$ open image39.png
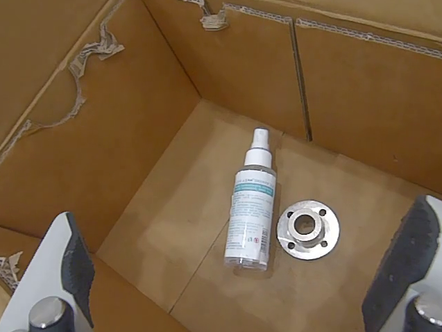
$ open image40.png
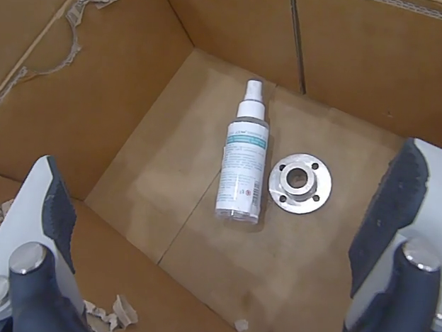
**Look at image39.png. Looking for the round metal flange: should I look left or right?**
right

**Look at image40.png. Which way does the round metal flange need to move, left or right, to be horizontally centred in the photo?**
left

